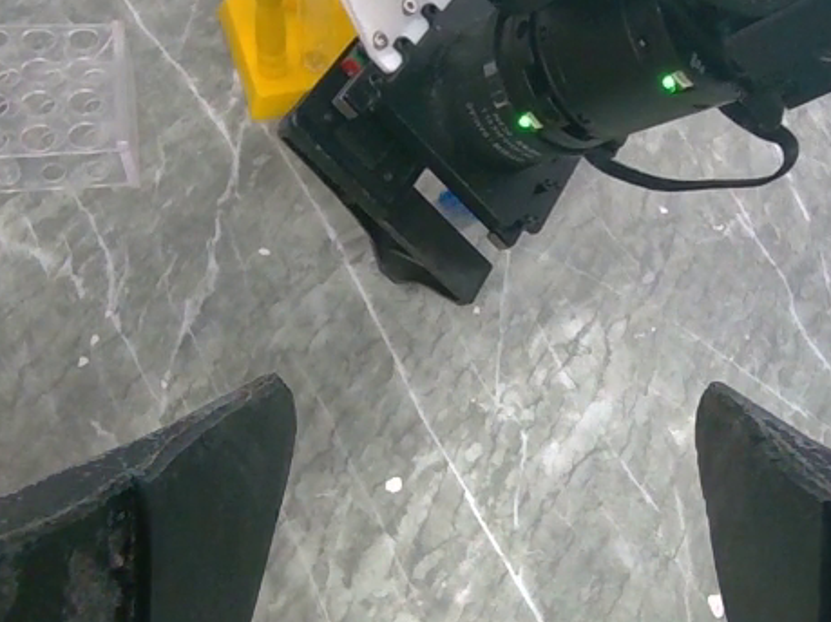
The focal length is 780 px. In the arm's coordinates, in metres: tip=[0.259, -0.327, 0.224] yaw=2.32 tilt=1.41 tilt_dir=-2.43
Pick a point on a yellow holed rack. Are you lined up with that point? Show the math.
Yellow holed rack: at (288, 33)
Spot straight below the gripper: (385, 585)
Gap right in the image ≈ -0.078 m
Gap up in the image ≈ 0.249 m
Image right, in the arm's axes = (cos(yaw), sin(yaw)) = (cos(2.32), sin(2.32)) = (-0.681, 0.732)
Image up, in the arm's axes = (-sin(yaw), cos(yaw)) = (-0.732, -0.681)
Move = gap right × image right + gap up × image up = -0.078 × (-0.681, 0.732) + 0.249 × (-0.732, -0.681) = (-0.129, -0.227) m
New position = tip + move = (0.259, -0.327) + (-0.129, -0.227) = (0.130, -0.554) m
Length of the move = √((-0.129)² + (-0.227)²) = 0.261 m
Lined up (within 0.02 m)? 0.261 ≥ 0.02, so no
